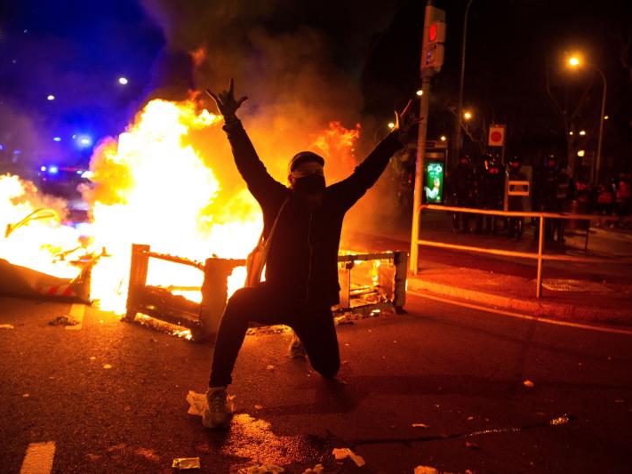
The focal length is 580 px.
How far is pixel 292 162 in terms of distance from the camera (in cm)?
408

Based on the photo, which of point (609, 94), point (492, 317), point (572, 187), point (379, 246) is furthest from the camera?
point (609, 94)

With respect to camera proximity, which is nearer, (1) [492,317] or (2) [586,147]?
(1) [492,317]

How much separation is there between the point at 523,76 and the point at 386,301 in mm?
29643

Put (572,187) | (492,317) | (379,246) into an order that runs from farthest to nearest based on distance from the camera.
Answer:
(572,187) > (379,246) > (492,317)

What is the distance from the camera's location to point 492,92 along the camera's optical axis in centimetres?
3170

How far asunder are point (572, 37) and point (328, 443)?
33742 mm

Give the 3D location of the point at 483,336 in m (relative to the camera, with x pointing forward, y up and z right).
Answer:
(6.00, -1.04, 1.75)

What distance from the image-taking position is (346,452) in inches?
131

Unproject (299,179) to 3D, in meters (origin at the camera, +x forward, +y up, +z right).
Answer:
(4.03, 0.40, -0.12)

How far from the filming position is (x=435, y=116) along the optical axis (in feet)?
126

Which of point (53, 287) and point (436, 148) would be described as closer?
point (53, 287)

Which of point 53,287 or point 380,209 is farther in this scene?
point 380,209

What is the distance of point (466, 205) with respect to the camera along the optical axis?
15937 mm

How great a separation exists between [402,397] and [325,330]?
30.1 inches

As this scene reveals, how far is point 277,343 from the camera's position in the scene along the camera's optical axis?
5.47 metres

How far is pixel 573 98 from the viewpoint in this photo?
117 feet

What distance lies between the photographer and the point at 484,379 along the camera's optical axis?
471 centimetres

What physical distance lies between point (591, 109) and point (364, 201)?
2488 cm

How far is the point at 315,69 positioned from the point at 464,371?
34.0ft

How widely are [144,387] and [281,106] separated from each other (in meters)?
10.5

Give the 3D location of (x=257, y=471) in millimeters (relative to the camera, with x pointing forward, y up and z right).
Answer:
(3084, -1257, -314)

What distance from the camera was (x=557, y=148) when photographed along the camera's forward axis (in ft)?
160
